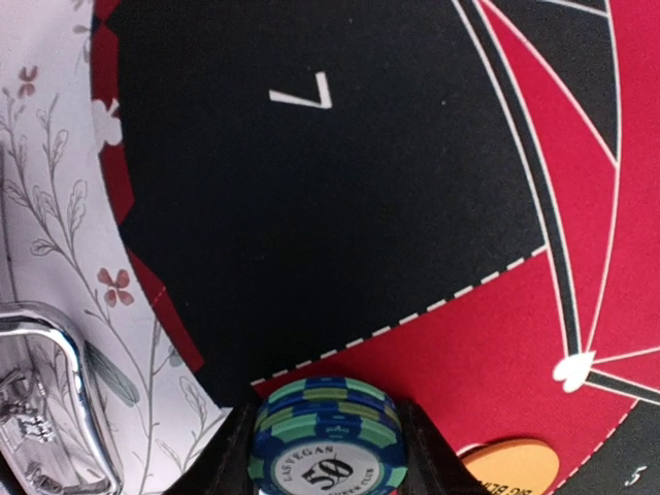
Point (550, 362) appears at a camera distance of nine centimetres.
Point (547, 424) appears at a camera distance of nine centimetres.
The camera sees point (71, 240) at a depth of nine centimetres.
